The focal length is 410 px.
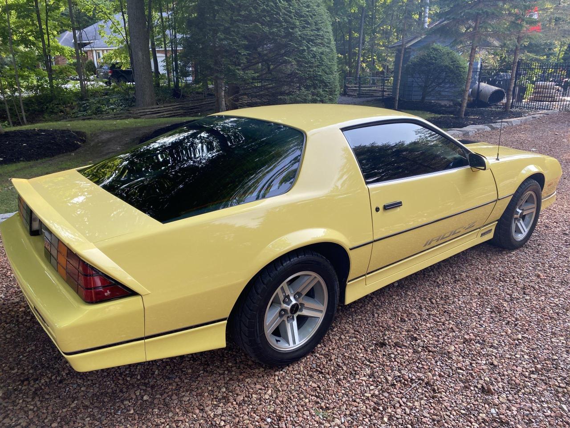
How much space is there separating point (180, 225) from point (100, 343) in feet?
2.11

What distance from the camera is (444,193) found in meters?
3.15

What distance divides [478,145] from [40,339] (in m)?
4.40

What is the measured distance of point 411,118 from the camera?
3262mm

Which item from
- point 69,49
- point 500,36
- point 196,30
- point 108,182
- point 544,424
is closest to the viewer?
point 544,424

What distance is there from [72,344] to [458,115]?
549 inches

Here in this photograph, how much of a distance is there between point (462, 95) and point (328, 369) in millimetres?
16818

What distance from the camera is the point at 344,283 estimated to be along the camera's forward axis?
2744mm

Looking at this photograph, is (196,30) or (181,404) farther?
(196,30)

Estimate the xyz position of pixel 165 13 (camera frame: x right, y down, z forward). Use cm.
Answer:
(-596, -1004, 2050)

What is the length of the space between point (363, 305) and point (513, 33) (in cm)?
1158

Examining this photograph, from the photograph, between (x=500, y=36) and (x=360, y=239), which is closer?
(x=360, y=239)

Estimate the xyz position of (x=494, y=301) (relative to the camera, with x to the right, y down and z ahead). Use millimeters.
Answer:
(1676, 702, 3285)

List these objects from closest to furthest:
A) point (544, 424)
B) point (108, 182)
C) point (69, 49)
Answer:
1. point (544, 424)
2. point (108, 182)
3. point (69, 49)

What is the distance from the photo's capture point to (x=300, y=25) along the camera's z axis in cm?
869

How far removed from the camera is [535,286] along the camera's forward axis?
3516 mm

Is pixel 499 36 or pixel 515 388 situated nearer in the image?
pixel 515 388

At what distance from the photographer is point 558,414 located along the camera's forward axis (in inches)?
87.0

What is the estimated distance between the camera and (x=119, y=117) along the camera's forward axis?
42.9 ft

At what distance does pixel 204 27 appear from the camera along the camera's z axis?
8336 millimetres

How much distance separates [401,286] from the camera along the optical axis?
11.5ft

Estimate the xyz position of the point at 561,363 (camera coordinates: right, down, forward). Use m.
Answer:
(1.75, 0.94, 2.60)

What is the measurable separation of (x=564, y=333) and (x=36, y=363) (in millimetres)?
3508
